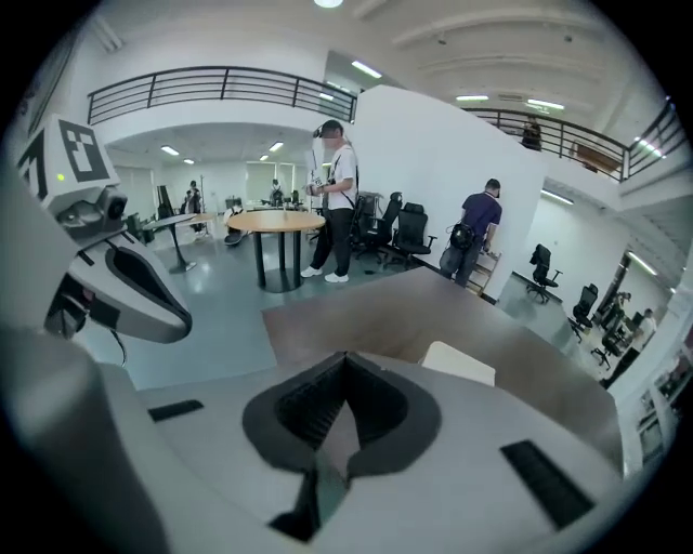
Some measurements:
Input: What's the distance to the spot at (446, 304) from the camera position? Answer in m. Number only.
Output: 0.61
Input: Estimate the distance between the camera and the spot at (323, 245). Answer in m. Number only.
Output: 2.08
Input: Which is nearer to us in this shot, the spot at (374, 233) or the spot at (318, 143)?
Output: spot at (374, 233)
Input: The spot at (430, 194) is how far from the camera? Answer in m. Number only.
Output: 2.43
